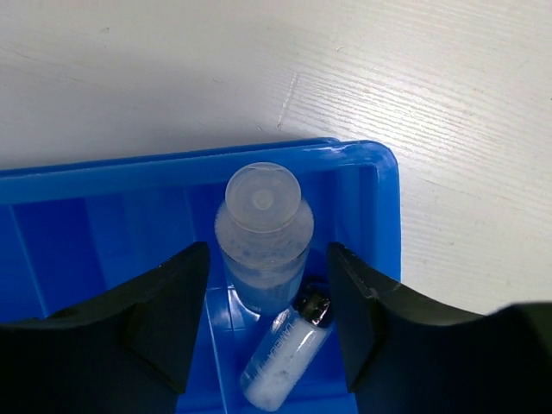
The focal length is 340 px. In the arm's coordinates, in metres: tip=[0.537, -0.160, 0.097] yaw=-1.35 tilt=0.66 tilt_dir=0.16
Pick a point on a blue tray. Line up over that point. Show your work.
Blue tray: pixel (86, 177)
Where the gripper would land: (265, 248)
Offset right in the image ~ -0.067 m
Offset up in the image ~ 0.035 m
Image right, in the arm's axes = (cos(yaw), sin(yaw)) = (cos(-1.35), sin(-1.35)) = (0.219, -0.976)
Image up, in the arm's axes = (-sin(yaw), cos(yaw)) = (0.976, 0.219)
Move = offset right * image right + offset up * image up = -0.067 * (0.219, -0.976) + 0.035 * (0.976, 0.219) = (0.019, 0.073) m
Goal = tip + move = (0.537, -0.160) + (0.019, 0.073) = (0.556, -0.087) m
Distance to move = sqrt(0.019**2 + 0.073**2) = 0.075 m
Lined up to begin with (within 0.02 m)? 0.075 >= 0.02, so no
